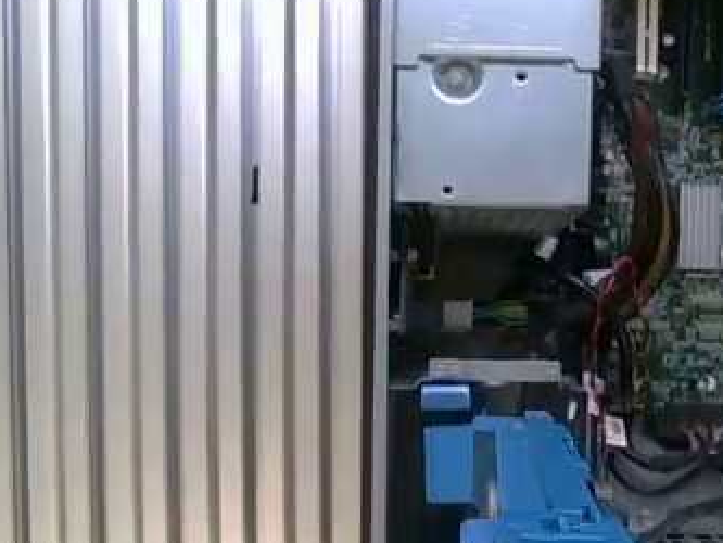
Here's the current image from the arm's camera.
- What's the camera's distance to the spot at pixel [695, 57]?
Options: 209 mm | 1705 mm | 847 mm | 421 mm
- 421 mm
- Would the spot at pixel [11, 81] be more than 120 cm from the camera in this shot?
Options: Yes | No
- No
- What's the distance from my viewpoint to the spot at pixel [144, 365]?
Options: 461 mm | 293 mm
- 461 mm
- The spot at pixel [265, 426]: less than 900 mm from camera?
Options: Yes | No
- Yes
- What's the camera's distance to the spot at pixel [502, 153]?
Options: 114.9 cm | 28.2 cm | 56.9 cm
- 28.2 cm
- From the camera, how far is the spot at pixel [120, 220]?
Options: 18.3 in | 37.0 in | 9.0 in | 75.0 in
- 18.3 in
